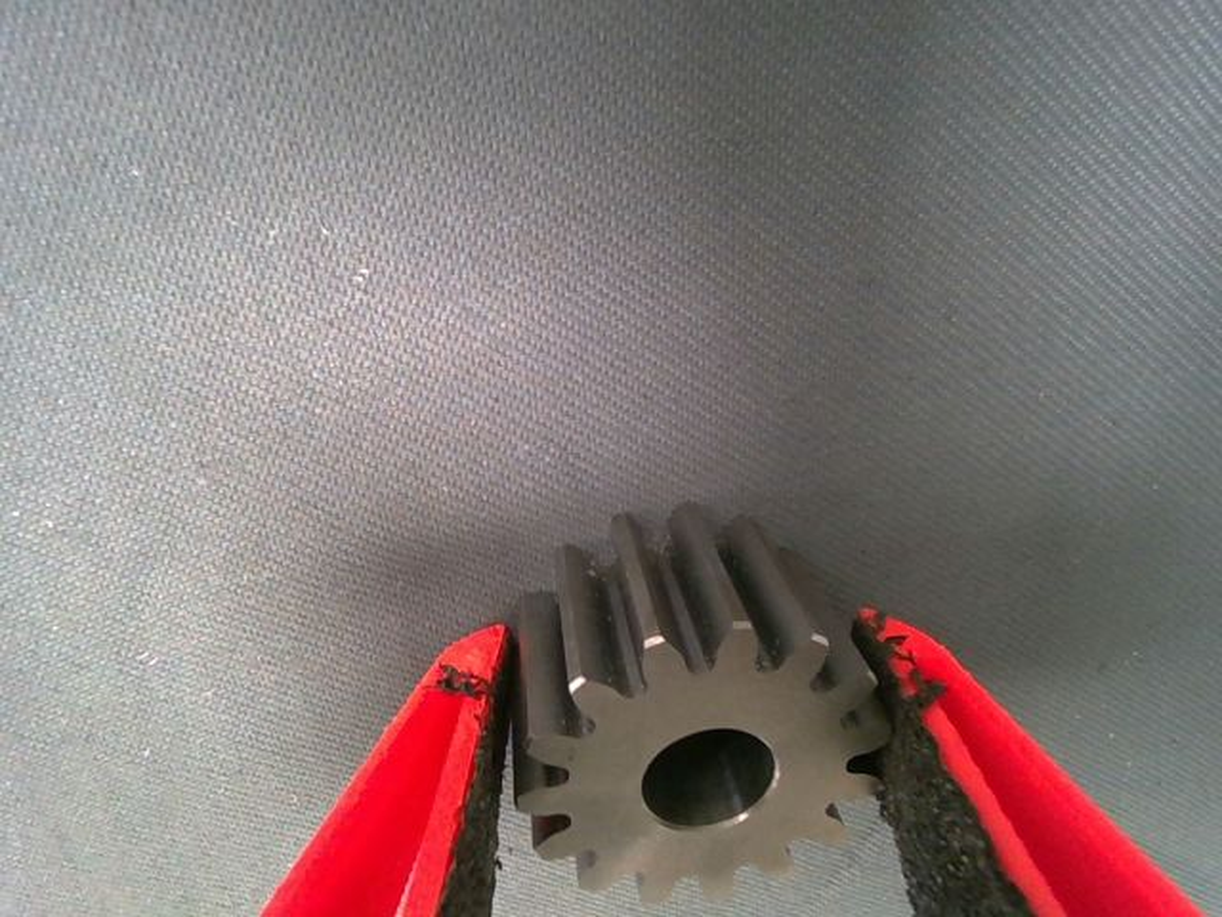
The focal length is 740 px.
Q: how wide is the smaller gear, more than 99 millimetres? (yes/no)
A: No.
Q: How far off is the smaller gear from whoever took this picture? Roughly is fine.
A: 88 millimetres.
